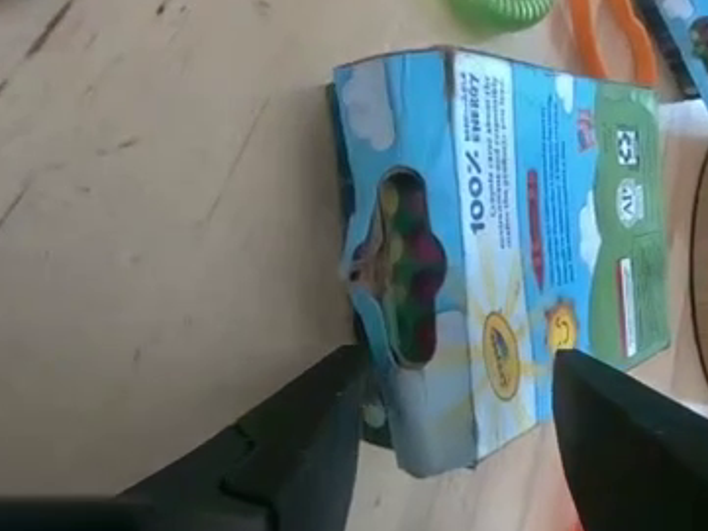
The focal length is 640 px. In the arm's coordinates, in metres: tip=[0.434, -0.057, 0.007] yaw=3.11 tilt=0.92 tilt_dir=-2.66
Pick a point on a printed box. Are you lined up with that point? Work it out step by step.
Printed box: at (497, 249)
Going straight down, the gripper lands at: (472, 368)
Gap right in the picture ≈ 0.005 m
Gap up in the picture ≈ 0.020 m
Picture right, in the arm's axes = (cos(yaw), sin(yaw)) = (cos(3.11), sin(3.11)) = (-1.000, 0.032)
Picture up, in the arm's axes = (-sin(yaw), cos(yaw)) = (-0.032, -1.000)
Move = gap right × picture right + gap up × picture up = 0.005 × (-1.000, 0.032) + 0.020 × (-0.032, -1.000) = (-0.006, -0.020) m
Target = tip + move = (0.434, -0.057) + (-0.006, -0.020) = (0.428, -0.077) m
Distance to move = √((-0.006)² + (-0.020)²) = 0.021 m
Lined up (within 0.02 m)? 0.021 ≥ 0.02, so no
